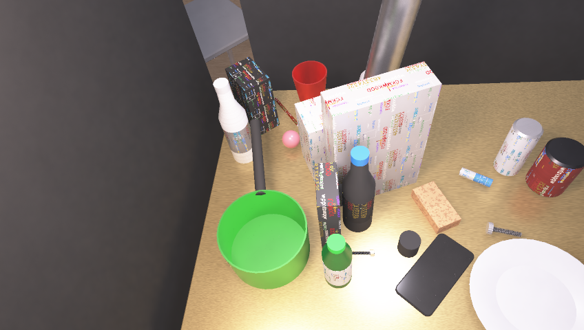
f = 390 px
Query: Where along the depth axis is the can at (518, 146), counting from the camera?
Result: 760 mm
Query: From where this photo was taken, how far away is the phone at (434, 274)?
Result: 730 mm
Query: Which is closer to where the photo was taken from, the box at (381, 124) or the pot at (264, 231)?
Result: the box
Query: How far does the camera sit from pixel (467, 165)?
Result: 868 mm
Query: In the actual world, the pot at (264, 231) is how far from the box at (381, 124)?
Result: 339 mm
